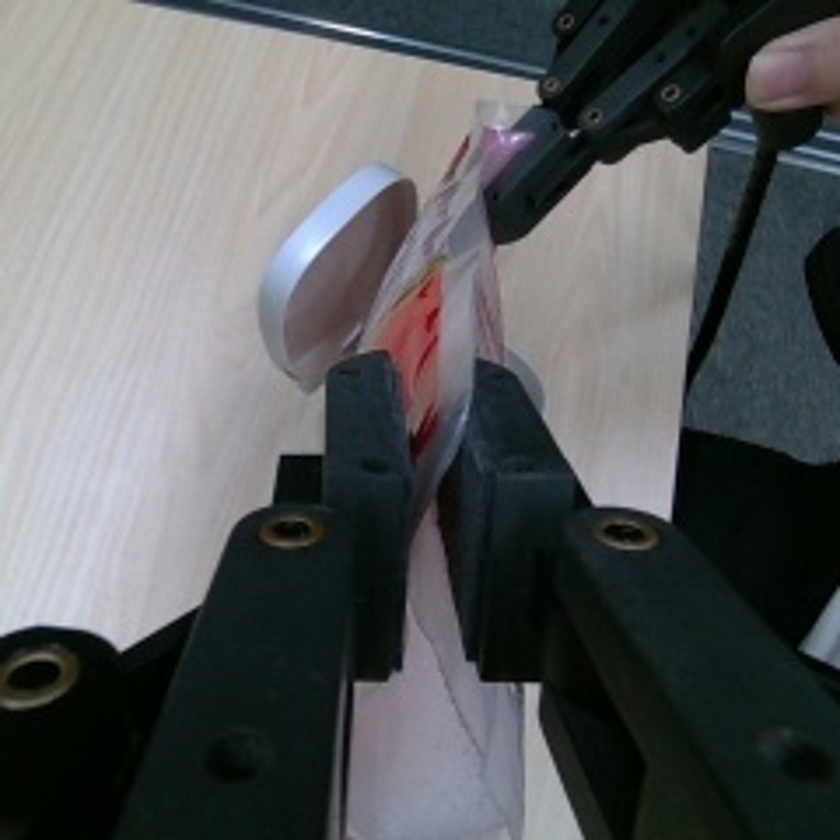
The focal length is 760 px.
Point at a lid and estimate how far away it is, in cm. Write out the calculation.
Location: (323, 278)
Edge pixels: (280, 367), (380, 167)
Span in the image = √((380 - 280)² + (367 - 167)²) = 224 px
Physical span ≈ 7.6 cm
Depth = focal length · physical span / span in the image = 760 · 7.6 / 224 = 25.8 cm
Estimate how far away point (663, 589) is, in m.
0.068
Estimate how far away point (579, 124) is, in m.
0.242
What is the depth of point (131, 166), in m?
0.465
